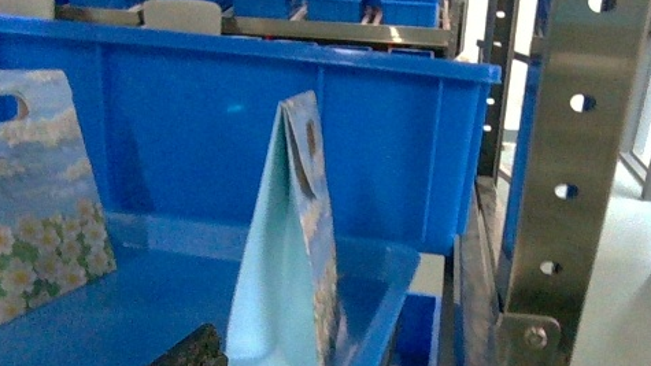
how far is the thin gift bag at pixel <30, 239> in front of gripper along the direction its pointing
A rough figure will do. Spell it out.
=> twenty-three centimetres
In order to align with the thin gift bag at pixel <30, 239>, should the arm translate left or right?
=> left
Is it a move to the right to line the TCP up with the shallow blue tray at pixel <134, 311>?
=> no
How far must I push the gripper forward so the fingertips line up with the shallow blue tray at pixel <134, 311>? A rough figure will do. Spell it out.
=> twenty-one centimetres
